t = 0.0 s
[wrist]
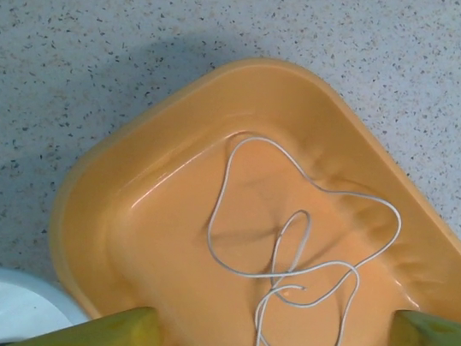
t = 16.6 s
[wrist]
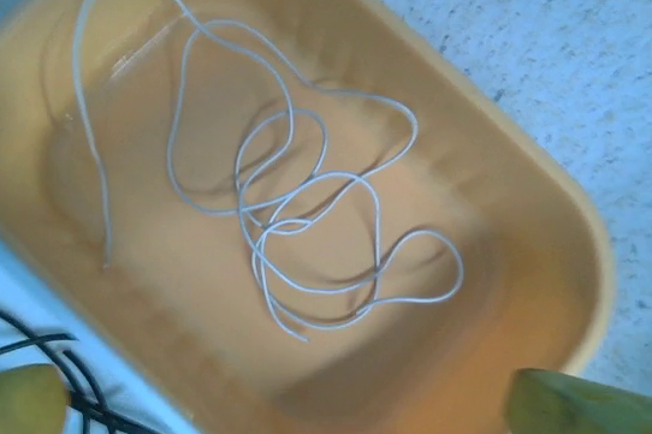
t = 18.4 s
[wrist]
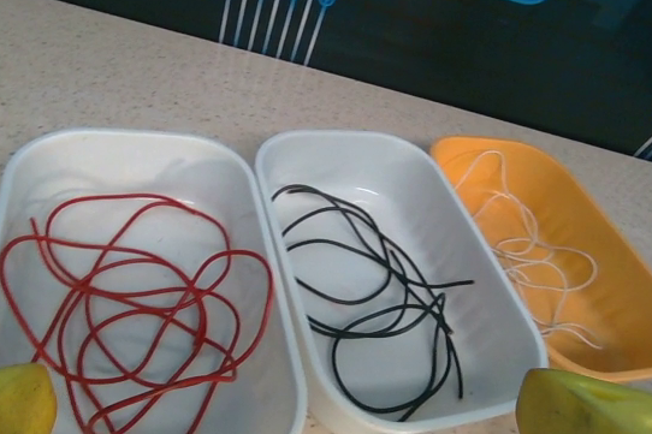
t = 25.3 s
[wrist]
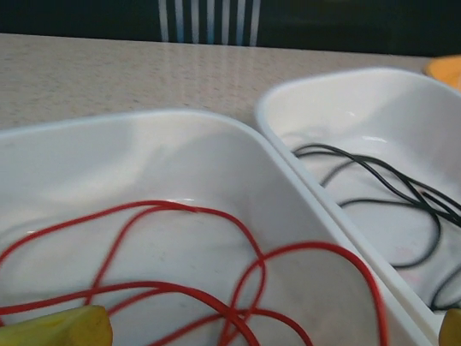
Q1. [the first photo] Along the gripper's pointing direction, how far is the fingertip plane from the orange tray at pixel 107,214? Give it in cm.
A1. 9.1

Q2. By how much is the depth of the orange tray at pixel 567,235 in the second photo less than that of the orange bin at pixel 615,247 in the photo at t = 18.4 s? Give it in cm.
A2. 23.1

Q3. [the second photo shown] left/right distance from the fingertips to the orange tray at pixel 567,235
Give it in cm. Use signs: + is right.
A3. 11.0

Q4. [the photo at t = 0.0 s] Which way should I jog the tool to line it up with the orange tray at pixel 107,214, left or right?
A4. left

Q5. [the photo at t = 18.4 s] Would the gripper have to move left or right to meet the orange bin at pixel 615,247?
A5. right

